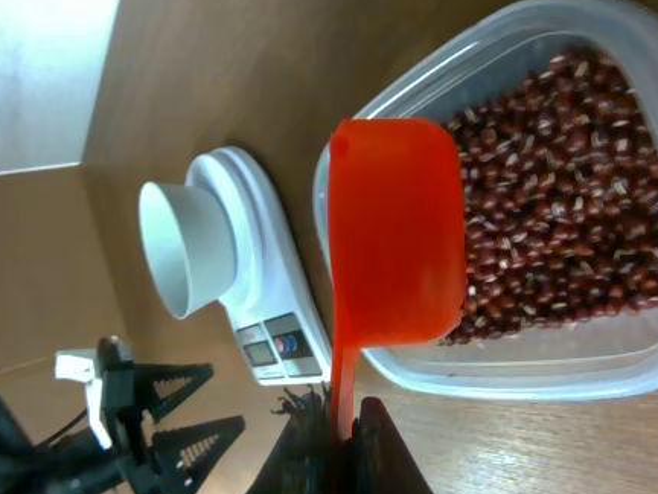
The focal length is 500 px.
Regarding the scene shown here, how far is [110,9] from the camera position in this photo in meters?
0.70

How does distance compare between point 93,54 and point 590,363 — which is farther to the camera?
point 93,54

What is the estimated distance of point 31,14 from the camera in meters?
0.67

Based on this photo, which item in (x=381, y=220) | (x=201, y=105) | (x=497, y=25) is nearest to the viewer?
(x=381, y=220)

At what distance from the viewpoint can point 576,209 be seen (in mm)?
171

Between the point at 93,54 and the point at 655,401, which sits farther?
the point at 93,54

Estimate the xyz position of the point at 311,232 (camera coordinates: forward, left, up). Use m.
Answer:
(0.392, 0.013, 0.011)

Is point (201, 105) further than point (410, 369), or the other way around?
point (201, 105)

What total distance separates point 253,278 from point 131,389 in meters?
0.14

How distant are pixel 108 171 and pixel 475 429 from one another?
2.845 feet

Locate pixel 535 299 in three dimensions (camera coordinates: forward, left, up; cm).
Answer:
(19.2, -8.2, -2.1)

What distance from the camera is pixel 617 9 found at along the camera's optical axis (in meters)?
0.12

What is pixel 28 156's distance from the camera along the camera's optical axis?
3.414 ft

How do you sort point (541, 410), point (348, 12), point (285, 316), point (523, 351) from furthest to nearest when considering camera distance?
1. point (285, 316)
2. point (348, 12)
3. point (541, 410)
4. point (523, 351)

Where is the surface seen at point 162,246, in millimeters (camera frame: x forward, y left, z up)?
(482, 159, 1)

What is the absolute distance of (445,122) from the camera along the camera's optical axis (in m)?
0.20

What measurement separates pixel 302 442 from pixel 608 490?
8.67 inches

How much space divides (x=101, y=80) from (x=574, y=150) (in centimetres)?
86.2

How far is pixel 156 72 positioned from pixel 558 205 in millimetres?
562

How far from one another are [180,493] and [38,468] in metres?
0.11

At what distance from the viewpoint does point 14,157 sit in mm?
1030

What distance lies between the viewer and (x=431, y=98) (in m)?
0.18

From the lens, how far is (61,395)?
42.07 inches
